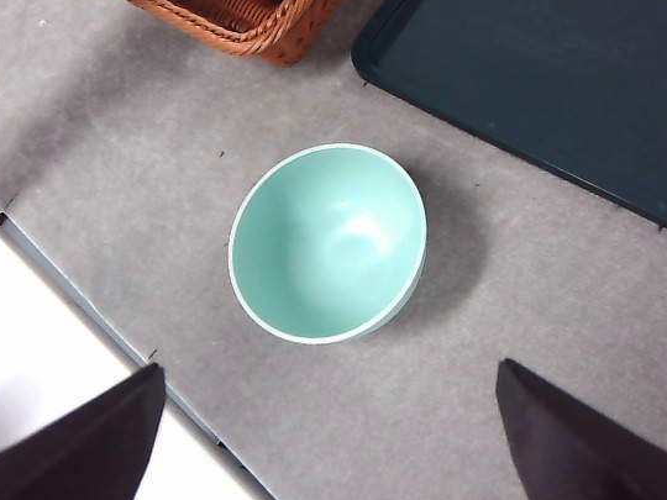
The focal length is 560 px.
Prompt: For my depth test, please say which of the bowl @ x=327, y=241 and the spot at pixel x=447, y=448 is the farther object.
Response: The bowl @ x=327, y=241.

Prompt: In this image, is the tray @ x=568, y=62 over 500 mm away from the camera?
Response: No.

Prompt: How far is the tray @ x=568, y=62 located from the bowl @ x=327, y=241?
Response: 191 mm.

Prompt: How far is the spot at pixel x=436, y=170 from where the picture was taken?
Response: 368 mm.

